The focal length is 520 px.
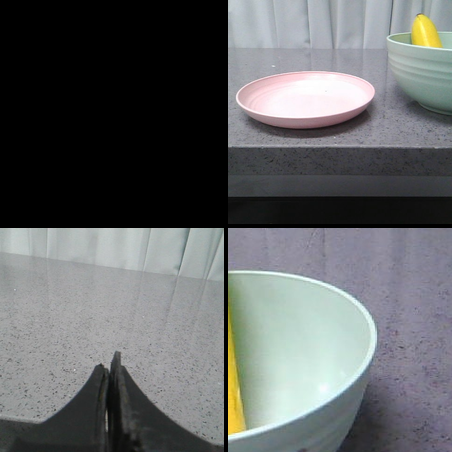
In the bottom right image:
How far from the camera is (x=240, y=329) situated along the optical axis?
0.39m

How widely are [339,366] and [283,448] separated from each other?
0.399 feet

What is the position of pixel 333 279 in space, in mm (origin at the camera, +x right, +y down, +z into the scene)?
(-9, -72, 623)

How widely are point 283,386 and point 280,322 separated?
48mm

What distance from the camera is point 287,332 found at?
385mm

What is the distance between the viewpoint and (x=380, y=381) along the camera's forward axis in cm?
43.0

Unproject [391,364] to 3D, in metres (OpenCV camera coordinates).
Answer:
(0.044, 0.022, 0.454)

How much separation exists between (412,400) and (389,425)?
36mm

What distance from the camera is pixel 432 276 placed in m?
0.62

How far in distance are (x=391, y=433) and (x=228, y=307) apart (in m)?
0.14

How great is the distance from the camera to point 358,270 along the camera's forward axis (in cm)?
64.4

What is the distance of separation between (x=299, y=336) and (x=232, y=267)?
31.4 cm

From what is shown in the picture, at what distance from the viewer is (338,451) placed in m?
0.35

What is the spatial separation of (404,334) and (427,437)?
0.15 m

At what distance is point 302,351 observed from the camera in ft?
1.25

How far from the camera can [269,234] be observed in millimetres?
771

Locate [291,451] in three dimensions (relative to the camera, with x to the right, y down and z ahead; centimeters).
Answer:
(-2.3, 5.3, 24.3)

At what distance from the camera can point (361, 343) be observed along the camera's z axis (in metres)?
0.32
